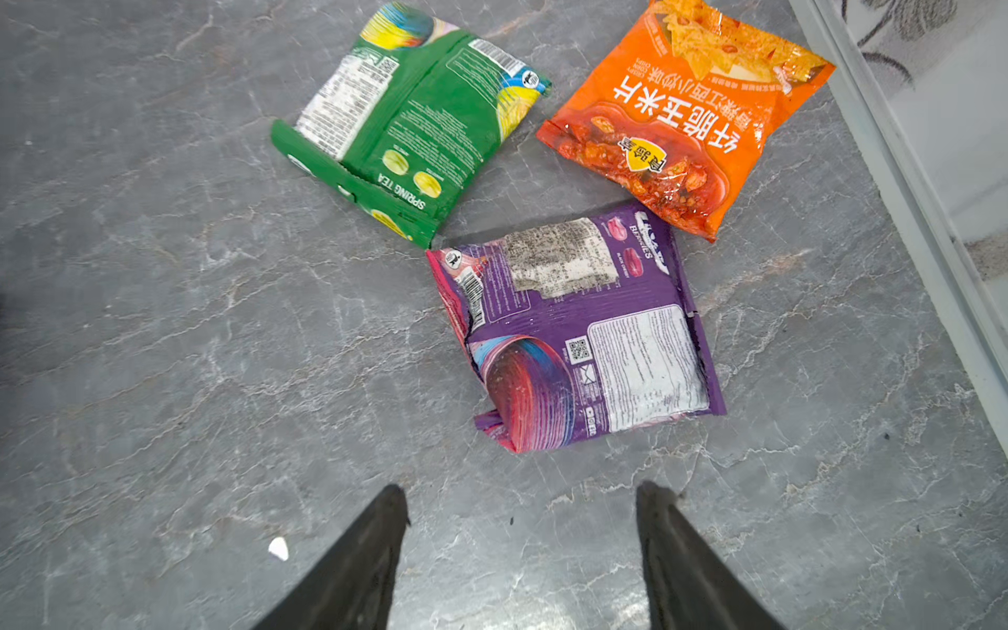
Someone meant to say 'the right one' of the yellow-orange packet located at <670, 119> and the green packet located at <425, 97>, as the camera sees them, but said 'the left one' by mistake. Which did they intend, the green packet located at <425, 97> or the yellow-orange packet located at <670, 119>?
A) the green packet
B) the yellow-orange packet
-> B
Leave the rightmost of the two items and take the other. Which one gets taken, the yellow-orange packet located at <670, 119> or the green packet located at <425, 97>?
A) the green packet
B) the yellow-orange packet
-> A
